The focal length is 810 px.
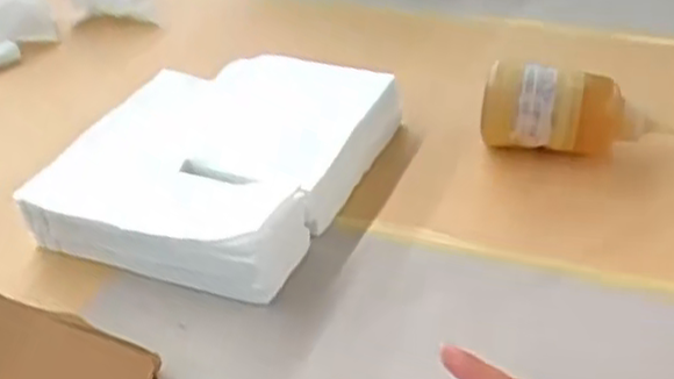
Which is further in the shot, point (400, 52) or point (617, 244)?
point (400, 52)

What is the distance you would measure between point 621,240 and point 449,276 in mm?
195

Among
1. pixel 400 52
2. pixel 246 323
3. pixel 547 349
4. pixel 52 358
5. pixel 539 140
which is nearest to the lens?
pixel 52 358

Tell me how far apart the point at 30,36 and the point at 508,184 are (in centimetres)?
47.7

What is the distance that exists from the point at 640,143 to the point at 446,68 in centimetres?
29.1

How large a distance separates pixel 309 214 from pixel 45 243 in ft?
0.568

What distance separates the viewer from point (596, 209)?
62.0 centimetres

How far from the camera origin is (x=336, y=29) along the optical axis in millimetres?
891

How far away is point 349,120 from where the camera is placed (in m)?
0.567

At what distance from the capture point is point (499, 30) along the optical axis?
76.3 cm

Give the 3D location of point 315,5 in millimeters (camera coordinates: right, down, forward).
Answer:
(-23, -200, 881)

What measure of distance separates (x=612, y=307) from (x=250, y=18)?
0.628 meters

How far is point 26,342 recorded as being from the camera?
412 mm

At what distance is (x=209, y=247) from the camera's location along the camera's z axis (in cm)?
46.0

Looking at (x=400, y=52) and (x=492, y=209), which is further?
(x=400, y=52)

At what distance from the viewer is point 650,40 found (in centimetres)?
75.3

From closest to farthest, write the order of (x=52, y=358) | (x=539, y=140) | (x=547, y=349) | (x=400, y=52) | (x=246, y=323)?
1. (x=52, y=358)
2. (x=246, y=323)
3. (x=547, y=349)
4. (x=539, y=140)
5. (x=400, y=52)

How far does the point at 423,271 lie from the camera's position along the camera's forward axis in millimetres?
509

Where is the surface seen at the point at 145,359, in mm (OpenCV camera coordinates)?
(-100, 89, 420)

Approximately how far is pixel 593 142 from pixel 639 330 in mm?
154

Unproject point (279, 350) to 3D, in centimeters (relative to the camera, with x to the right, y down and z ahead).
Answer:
(-3.2, 9.0, 45.0)

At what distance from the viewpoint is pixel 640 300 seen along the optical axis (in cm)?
48.1

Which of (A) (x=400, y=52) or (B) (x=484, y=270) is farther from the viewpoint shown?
(A) (x=400, y=52)
